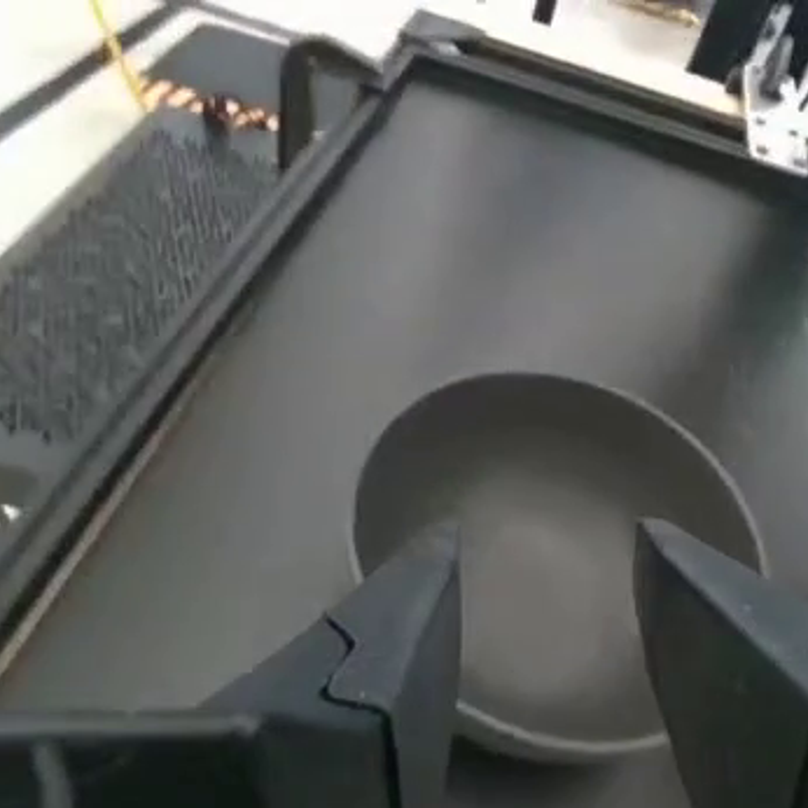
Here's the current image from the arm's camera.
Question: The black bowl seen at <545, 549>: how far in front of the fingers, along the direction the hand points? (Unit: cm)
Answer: 20.8 cm

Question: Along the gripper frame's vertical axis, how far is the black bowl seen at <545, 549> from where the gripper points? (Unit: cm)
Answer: down: 11.5 cm

